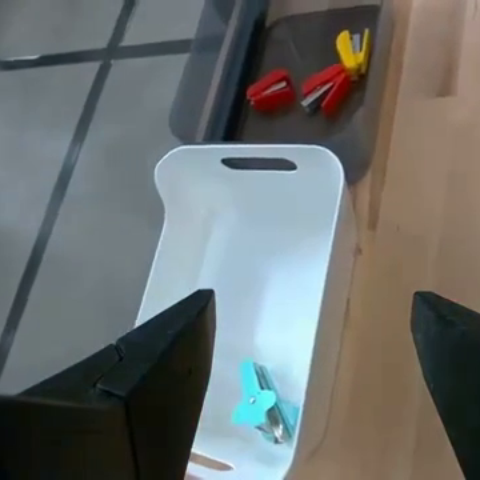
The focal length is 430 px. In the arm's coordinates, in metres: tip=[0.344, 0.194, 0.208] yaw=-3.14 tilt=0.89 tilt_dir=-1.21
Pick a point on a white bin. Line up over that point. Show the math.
White bin: pixel (248, 254)
Where the gripper would land: (417, 401)
Error right in the picture ≈ -0.112 m
Error up in the picture ≈ 0.115 m
Picture right, in the arm's axes = (cos(yaw), sin(yaw)) = (cos(-3.14), sin(-3.14)) = (-1.000, -0.002)
Picture up, in the arm's axes = (-sin(yaw), cos(yaw)) = (0.002, -1.000)
Move = error right × picture right + error up × picture up = -0.112 × (-1.000, -0.002) + 0.115 × (0.002, -1.000) = (0.112, -0.115) m
New position = tip + move = (0.344, 0.194) + (0.112, -0.115) = (0.456, 0.079) m
Distance to move = √(0.112² + (-0.115)²) = 0.161 m
Lined up to begin with (within 0.02 m)? 0.161 ≥ 0.02, so no
